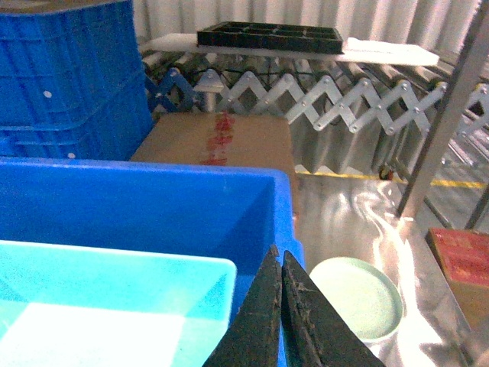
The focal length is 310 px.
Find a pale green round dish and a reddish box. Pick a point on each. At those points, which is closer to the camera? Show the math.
Pale green round dish: pixel (356, 298), depth ≈ 67.1 cm
Reddish box: pixel (461, 260), depth ≈ 84.2 cm
Compare the depths: 67.1 < 84.2
Answer: pale green round dish
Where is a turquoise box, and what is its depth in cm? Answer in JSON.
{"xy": [115, 306], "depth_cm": 39.0}
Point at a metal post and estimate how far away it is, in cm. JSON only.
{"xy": [446, 114], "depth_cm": 67.5}
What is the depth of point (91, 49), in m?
0.533
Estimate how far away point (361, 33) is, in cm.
141.3
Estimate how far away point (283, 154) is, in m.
0.783
